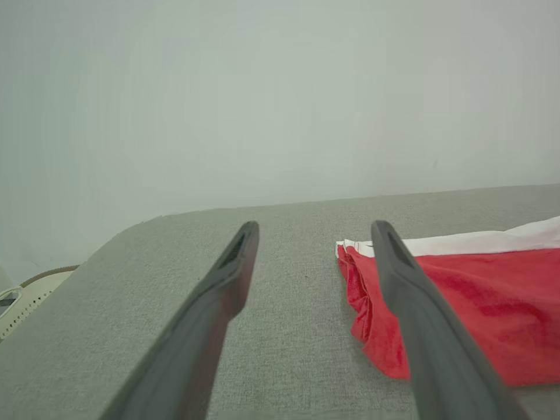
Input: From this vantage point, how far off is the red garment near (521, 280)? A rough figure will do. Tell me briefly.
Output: From the lens, the red garment near (521, 280) is about 8in away.
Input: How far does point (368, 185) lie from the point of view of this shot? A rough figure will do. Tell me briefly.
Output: The z-distance from the camera to point (368, 185) is 24in.
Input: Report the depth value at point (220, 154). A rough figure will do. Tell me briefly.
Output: Point (220, 154) sits 24in from the camera.
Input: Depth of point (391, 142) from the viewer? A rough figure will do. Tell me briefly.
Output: Along the camera's viewing axis, point (391, 142) is 22in out.
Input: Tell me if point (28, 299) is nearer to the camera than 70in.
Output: yep
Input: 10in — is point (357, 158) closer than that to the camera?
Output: nope
